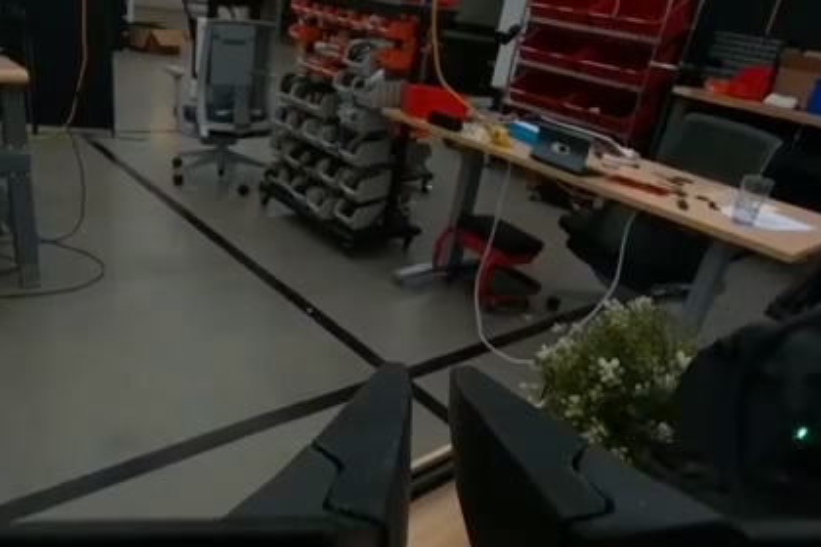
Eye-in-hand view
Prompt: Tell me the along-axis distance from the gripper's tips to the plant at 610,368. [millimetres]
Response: 362 millimetres.

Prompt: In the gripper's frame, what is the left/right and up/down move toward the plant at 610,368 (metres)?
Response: 0.180 metres to the right; 0.175 metres down.

